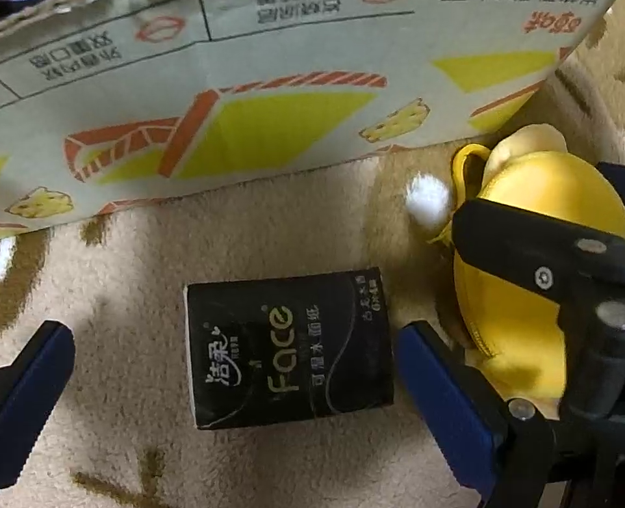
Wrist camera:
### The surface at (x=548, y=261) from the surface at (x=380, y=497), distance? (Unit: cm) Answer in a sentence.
A string stretched from the surface at (x=548, y=261) to the surface at (x=380, y=497) would measure 10.9 cm.

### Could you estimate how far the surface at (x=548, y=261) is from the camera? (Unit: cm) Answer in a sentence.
The z-distance from the camera to the surface at (x=548, y=261) is 7.8 cm.

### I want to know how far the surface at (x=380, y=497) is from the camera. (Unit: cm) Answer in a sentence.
From the viewpoint of this photo, the surface at (x=380, y=497) is 13.4 cm away.

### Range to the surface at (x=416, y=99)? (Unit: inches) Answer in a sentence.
In camera coordinates, the surface at (x=416, y=99) has a depth of 4.5 in.

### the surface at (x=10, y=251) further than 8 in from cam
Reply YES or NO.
NO

